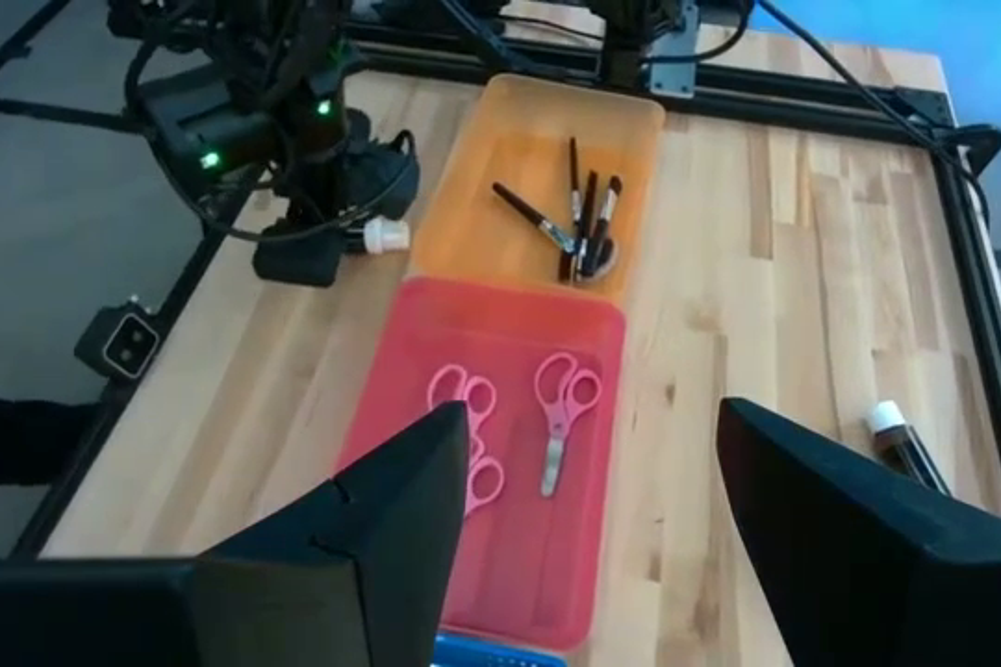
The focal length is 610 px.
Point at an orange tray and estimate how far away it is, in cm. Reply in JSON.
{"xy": [475, 243], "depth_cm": 59.7}
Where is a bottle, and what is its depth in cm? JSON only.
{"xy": [899, 447], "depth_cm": 46.9}
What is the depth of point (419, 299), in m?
0.51
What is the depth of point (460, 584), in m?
0.43
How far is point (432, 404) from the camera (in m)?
0.50
